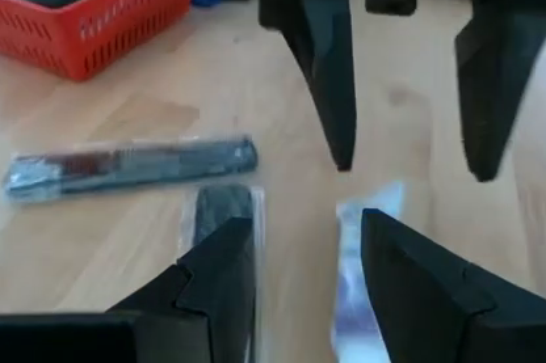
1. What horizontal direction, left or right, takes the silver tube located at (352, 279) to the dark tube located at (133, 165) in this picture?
left
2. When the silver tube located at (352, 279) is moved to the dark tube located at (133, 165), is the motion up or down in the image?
up
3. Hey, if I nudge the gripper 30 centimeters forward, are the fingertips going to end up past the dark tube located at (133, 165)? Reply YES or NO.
YES
